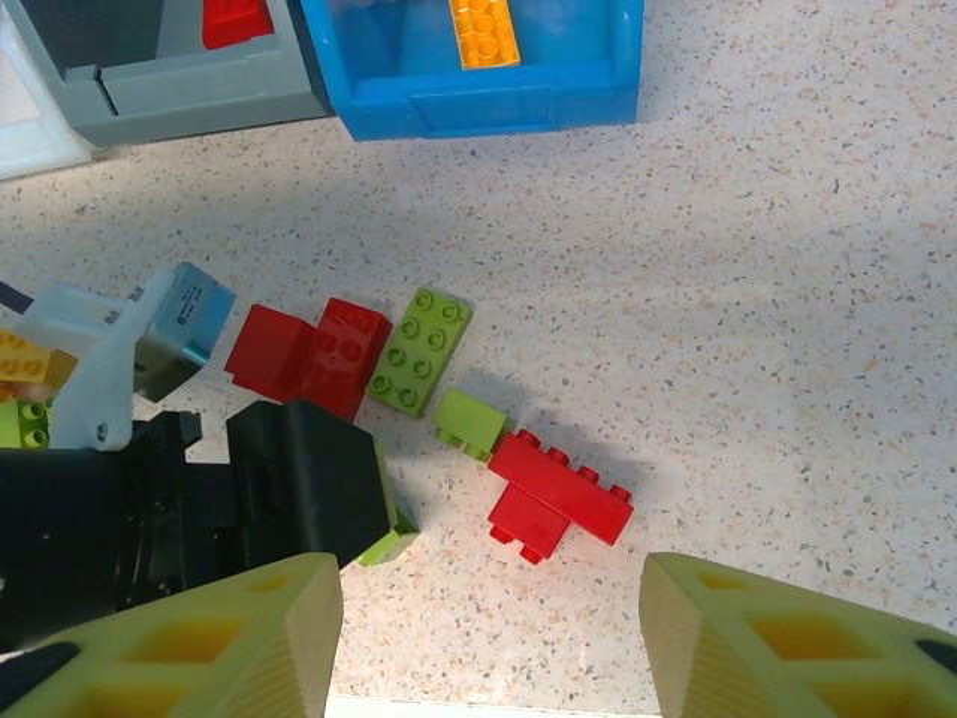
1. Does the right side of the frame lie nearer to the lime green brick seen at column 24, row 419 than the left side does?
no
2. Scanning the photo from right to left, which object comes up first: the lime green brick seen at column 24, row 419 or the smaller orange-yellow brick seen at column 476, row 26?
the smaller orange-yellow brick
